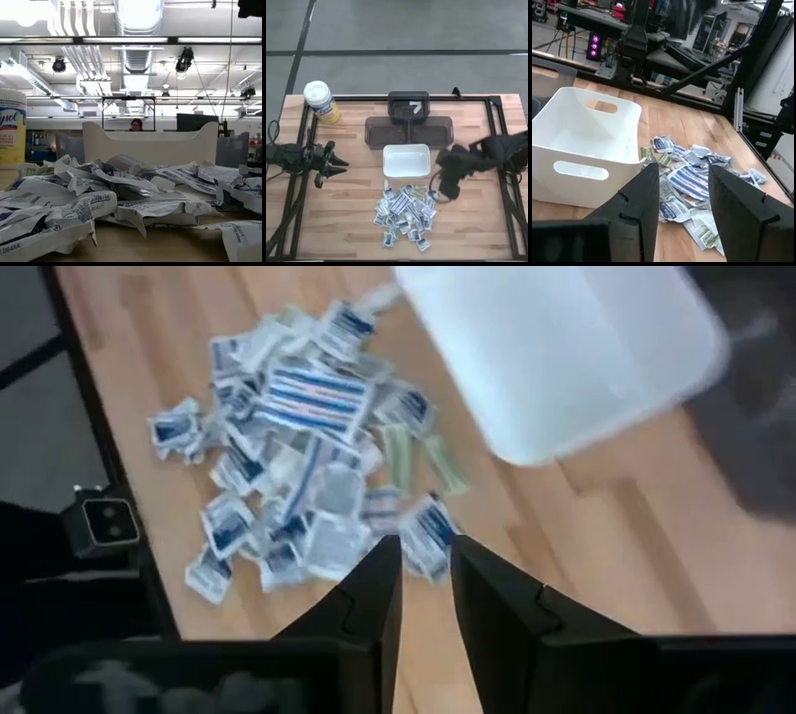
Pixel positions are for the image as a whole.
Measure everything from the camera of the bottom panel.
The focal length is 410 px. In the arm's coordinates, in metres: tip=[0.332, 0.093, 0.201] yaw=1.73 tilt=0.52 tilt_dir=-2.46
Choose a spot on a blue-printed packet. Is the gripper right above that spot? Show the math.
Blue-printed packet: at (429, 534)
Spot straight below the gripper: (487, 536)
Gap right in the picture ≈ -0.045 m
Gap up in the picture ≈ 0.001 m
Picture right, in the arm's axes = (cos(yaw), sin(yaw)) = (cos(1.73), sin(1.73)) = (-0.159, 0.987)
Picture up, in the arm's axes = (-sin(yaw), cos(yaw)) = (-0.987, -0.159)
Move = gap right × picture right + gap up × picture up = -0.045 × (-0.159, 0.987) + 0.001 × (-0.987, -0.159) = (0.006, -0.045) m
Goal = tip + move = (0.332, 0.093) + (0.006, -0.045) = (0.338, 0.048) m
Length of the move = √(0.006² + (-0.045)²) = 0.045 m
Lined up (within 0.02 m)? 0.045 ≥ 0.02, so no
